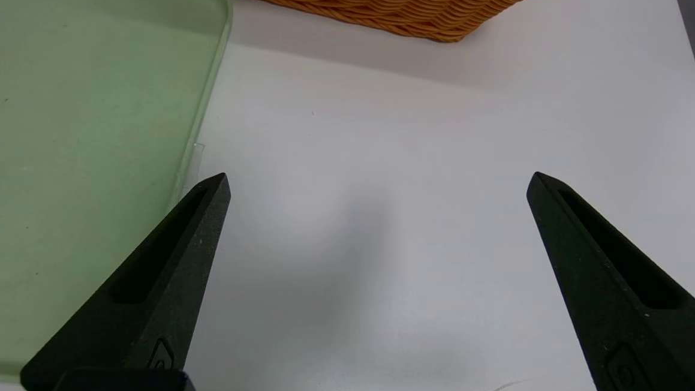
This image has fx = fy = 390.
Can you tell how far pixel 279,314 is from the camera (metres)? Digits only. 0.210
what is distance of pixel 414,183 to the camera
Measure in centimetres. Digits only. 25.7
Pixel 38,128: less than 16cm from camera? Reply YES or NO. NO.
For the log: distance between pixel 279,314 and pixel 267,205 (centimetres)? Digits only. 6.4
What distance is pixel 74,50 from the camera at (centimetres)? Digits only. 25.0
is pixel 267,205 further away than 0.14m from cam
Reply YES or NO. YES.
